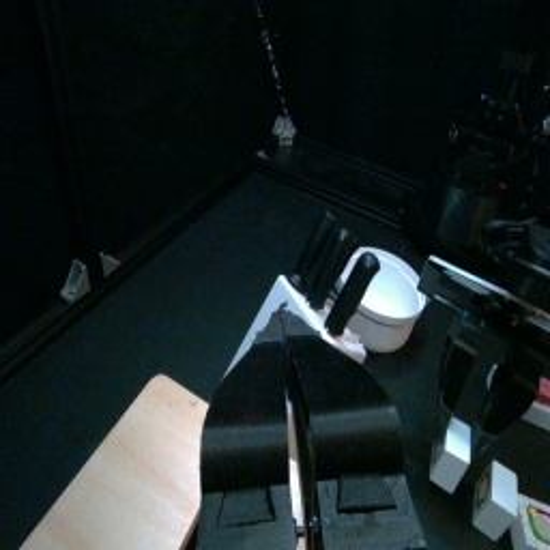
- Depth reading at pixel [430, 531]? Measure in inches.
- 13.3 inches
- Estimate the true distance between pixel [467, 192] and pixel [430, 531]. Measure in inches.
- 16.3 inches
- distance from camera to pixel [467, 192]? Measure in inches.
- 22.3 inches
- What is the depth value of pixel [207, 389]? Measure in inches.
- 16.2 inches
